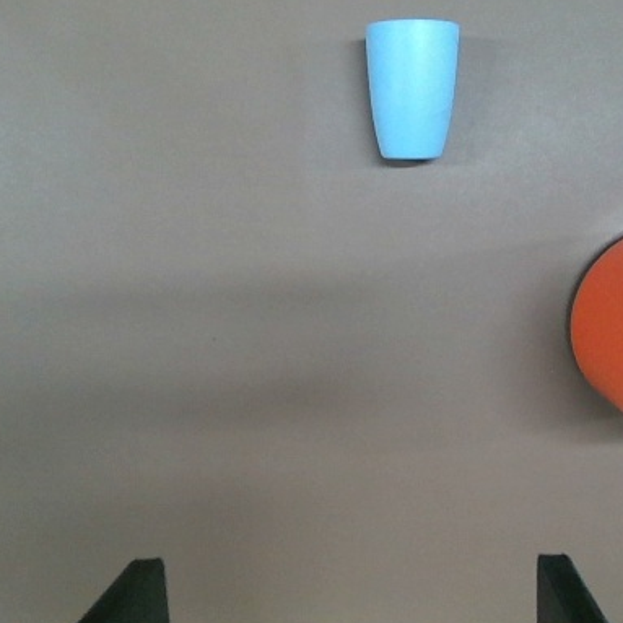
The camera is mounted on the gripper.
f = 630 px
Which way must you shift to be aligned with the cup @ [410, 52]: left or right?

Easy: right.

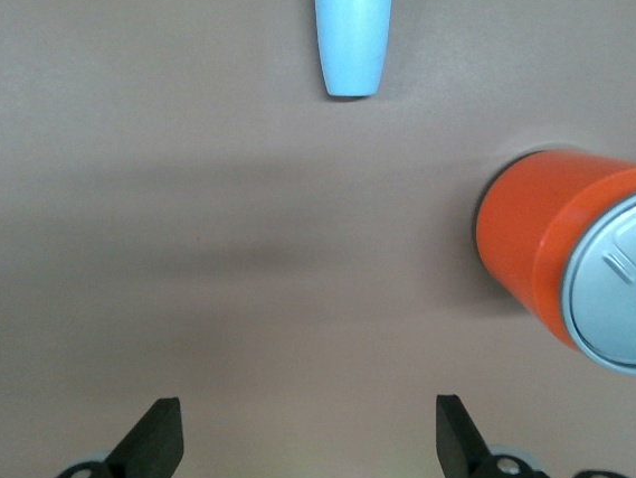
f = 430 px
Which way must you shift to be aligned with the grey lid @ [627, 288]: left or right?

Easy: right.

